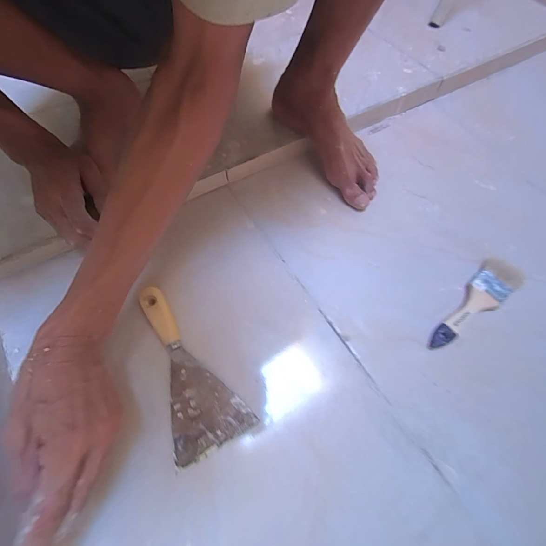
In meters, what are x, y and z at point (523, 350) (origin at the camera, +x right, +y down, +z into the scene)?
(0.451, 0.140, 0.510)

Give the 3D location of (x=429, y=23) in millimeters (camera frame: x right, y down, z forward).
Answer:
(361, -578, 656)

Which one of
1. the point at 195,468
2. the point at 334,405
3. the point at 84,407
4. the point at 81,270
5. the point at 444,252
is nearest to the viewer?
the point at 84,407

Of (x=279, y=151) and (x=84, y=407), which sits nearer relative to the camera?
(x=84, y=407)

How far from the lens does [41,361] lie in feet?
0.77

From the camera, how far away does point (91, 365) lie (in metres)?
0.26

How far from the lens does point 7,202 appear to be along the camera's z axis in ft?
1.33

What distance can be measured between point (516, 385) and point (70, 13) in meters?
0.86

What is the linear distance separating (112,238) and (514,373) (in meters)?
0.70

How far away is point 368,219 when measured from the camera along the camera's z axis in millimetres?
475

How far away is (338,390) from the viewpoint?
0.34 m

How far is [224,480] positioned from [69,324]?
0.718 feet

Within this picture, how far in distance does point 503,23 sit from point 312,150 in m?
0.66

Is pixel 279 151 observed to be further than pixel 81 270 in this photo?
Yes

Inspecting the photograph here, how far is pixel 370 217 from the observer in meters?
0.48

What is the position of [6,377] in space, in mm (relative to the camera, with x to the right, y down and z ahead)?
(-295, 116, 314)

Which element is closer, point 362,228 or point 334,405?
point 334,405

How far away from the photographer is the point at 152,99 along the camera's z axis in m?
0.25

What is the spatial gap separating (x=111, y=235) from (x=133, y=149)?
0.08 metres

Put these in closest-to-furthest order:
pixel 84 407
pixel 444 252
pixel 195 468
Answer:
1. pixel 84 407
2. pixel 195 468
3. pixel 444 252

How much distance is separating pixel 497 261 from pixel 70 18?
608mm

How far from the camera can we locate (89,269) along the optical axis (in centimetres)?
26.1

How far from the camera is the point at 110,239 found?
0.26 meters
